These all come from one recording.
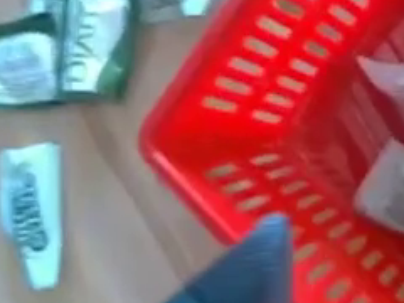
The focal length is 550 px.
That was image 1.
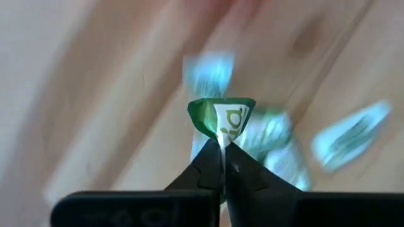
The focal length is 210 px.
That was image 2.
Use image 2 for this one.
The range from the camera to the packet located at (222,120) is 9.6 centimetres.
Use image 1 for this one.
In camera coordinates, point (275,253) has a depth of 8.8 centimetres.
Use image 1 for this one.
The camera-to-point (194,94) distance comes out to 16.0 centimetres.
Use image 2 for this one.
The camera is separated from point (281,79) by 16.8 centimetres.
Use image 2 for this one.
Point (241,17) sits 16.0 centimetres from the camera.
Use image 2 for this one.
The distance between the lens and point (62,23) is 14.9 centimetres.
